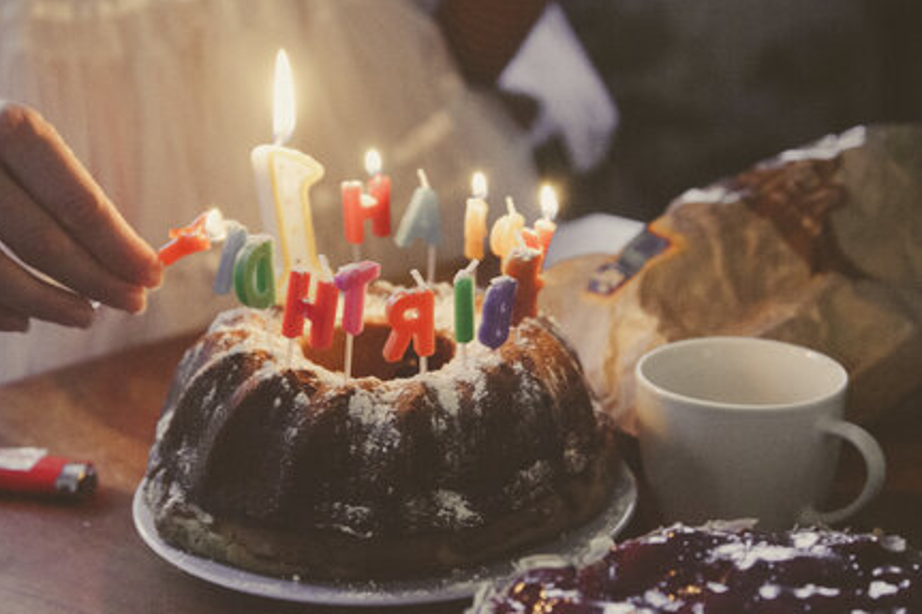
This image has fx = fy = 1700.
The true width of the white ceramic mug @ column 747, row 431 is 11cm.
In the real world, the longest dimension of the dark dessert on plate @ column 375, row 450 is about 20cm.
